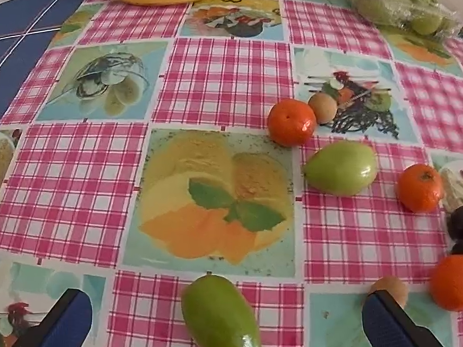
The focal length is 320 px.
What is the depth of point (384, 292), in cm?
10.0
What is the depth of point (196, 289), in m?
0.166
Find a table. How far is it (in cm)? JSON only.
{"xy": [226, 92], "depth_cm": 27.9}
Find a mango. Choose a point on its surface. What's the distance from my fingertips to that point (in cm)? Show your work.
Where the fingertips would meet: at (224, 284), depth ≈ 13.1 cm
Mango: at (221, 323), depth ≈ 15.7 cm
Forward = object depth - fingertip depth = 15.7 - 13.1 = 2.6 cm
Right of the fingertips ≈ -0.2 cm
Down from the fingertips ≈ 2.8 cm
Total distance = sqrt(forward^2 + right^2 + down^2) = sqrt(2.6^2 + (-0.2)^2 + 2.8^2) = 3.8 cm
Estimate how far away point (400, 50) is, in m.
0.320
